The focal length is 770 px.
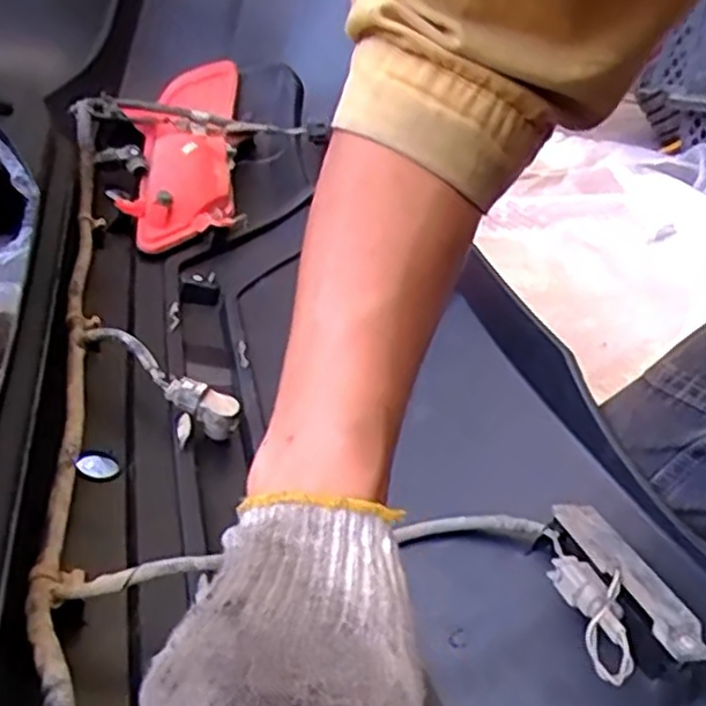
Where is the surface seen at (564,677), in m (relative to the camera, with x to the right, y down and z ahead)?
(0.099, 0.152, 0.357)

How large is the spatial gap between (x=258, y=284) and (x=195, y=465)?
0.854 feet

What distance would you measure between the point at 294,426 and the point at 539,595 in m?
0.191

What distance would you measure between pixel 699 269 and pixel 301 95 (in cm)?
60.0

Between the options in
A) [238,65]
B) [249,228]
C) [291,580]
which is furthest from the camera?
[238,65]

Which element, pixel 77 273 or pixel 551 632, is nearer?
pixel 551 632

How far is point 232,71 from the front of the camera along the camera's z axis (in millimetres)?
926

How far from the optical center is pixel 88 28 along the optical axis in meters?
0.831

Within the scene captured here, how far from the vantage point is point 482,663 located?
0.382m

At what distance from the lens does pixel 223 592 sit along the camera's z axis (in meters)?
0.252

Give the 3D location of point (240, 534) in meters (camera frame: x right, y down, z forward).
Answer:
(-0.039, 0.063, 0.267)

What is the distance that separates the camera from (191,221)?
0.780 meters

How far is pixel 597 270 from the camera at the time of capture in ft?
3.477

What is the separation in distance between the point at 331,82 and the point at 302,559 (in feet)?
2.815

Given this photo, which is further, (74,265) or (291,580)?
(74,265)

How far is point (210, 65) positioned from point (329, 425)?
766 mm

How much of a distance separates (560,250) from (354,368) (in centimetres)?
83.4

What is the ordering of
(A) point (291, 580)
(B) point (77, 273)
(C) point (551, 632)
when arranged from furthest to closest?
(B) point (77, 273), (C) point (551, 632), (A) point (291, 580)

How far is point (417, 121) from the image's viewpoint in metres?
0.321

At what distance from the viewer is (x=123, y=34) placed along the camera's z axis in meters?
0.895

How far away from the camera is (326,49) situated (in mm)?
996

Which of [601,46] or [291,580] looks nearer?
[291,580]

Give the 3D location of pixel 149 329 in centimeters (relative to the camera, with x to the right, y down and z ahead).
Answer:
(-18.0, -2.0, 67.6)
